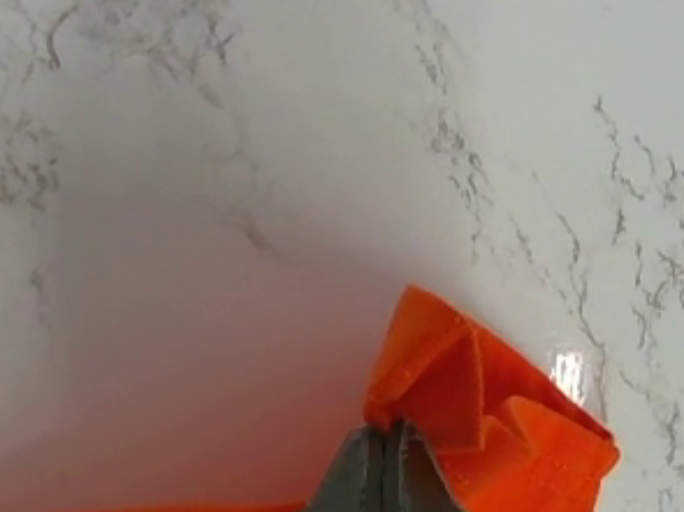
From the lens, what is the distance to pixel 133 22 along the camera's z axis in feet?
0.67

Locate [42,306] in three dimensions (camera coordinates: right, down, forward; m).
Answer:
(-0.065, 0.011, 0.201)

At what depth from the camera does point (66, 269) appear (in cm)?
20.2

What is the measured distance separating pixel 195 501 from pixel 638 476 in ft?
0.43

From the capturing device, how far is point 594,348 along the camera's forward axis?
0.25m

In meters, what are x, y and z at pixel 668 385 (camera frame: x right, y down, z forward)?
(0.098, 0.039, 0.264)

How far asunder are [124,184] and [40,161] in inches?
0.70

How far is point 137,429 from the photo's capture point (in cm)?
20.9

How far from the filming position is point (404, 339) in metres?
0.15

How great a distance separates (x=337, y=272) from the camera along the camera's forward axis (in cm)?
22.4

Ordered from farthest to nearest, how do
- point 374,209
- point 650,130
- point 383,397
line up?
point 650,130 → point 374,209 → point 383,397

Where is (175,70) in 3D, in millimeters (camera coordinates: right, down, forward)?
(-37, -41, 207)

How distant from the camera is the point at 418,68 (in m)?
0.23

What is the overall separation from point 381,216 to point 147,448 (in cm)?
7.9

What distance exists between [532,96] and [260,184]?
7.7 cm

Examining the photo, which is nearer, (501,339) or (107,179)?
(107,179)

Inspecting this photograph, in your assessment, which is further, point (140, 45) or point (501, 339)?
point (501, 339)

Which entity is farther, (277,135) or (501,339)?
(501,339)

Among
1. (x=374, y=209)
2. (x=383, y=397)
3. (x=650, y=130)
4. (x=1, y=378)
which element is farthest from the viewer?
(x=650, y=130)

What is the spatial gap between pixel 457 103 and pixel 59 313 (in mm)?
109

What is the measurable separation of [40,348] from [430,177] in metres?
0.10

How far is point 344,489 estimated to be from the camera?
10.9 centimetres

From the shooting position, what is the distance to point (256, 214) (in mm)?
216
